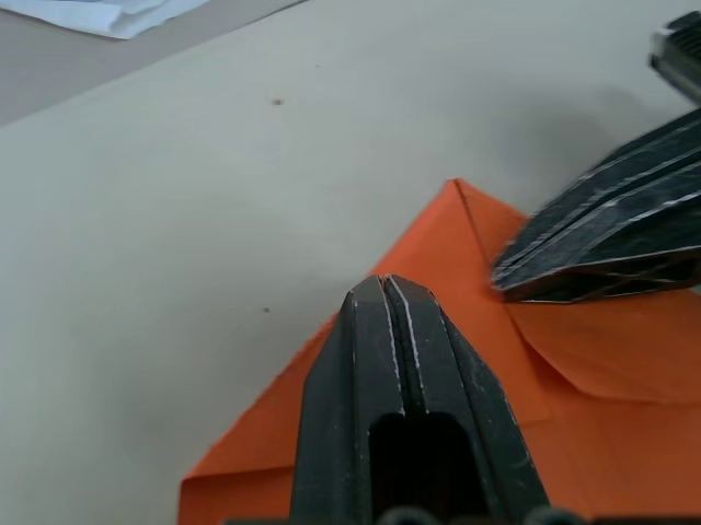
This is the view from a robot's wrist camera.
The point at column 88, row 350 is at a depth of 10 cm.
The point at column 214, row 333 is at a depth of 10 cm.
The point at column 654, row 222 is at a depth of 9 cm.
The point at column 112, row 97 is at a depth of 17 cm.
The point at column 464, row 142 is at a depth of 14 cm.
